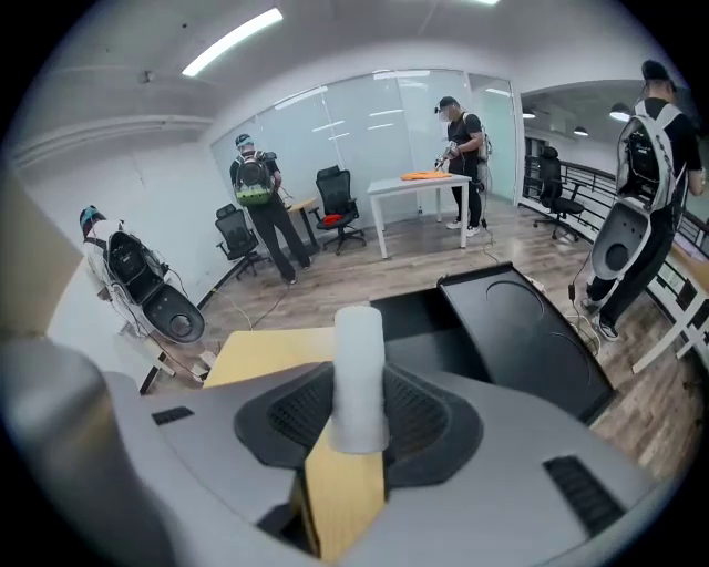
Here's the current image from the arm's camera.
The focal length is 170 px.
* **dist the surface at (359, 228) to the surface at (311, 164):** 1.30 m
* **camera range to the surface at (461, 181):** 1.26 m
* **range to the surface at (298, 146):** 2.06 m
